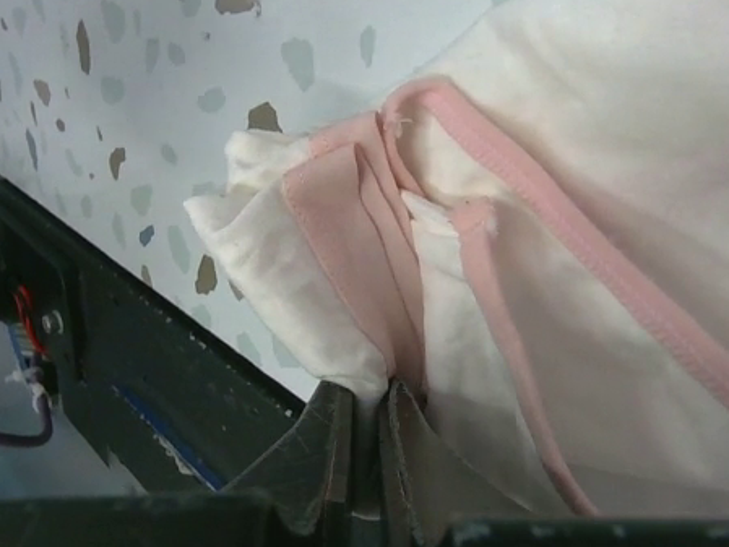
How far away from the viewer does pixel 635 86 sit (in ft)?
0.33

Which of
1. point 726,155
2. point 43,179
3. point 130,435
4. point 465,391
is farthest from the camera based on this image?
point 43,179

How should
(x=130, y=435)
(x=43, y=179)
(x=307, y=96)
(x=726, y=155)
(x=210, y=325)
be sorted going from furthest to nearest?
(x=43, y=179) > (x=130, y=435) > (x=210, y=325) > (x=307, y=96) > (x=726, y=155)

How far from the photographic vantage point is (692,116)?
0.315ft

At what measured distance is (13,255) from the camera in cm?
36.8

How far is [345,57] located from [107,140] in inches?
5.98

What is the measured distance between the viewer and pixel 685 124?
3.82 inches

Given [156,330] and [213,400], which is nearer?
[213,400]

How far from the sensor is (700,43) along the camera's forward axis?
94mm

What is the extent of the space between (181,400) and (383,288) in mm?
169

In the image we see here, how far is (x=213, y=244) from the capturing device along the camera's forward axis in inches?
5.19

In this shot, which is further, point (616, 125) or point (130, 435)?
point (130, 435)

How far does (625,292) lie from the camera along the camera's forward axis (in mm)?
104

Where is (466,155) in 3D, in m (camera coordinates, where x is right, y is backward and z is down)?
(0.020, -0.125, -0.023)

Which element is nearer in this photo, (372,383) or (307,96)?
(372,383)

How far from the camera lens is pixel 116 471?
1.153 ft

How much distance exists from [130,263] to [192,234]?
6.4 centimetres

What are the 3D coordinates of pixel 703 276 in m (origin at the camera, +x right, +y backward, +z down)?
(0.053, -0.099, 0.001)

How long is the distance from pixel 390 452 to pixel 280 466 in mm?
17

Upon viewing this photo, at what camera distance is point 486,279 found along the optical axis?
0.379ft

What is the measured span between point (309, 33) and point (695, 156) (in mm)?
102

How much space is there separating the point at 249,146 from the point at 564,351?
0.248 ft

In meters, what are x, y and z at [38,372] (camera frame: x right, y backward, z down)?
(-0.220, -0.427, 0.067)
